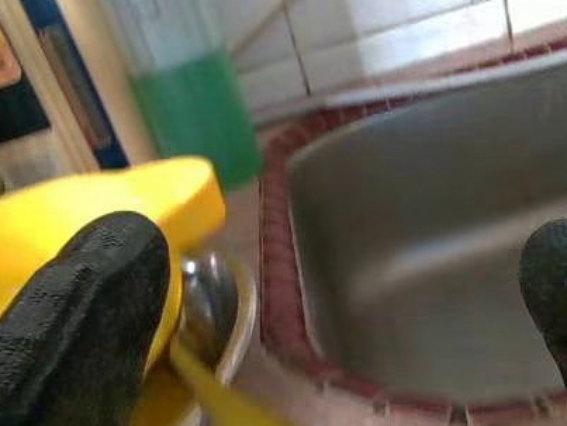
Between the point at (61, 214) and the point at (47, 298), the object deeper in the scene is the point at (61, 214).
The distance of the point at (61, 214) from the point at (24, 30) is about 15 cm.
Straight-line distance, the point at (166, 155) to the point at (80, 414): 29 cm.
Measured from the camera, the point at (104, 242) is 9 cm away.
